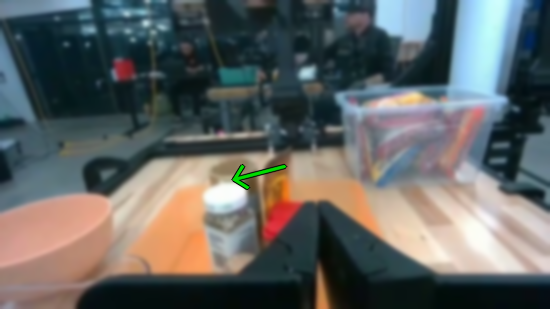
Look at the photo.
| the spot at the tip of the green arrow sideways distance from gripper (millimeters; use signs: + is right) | -75 |
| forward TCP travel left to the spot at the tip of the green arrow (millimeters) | 207 |
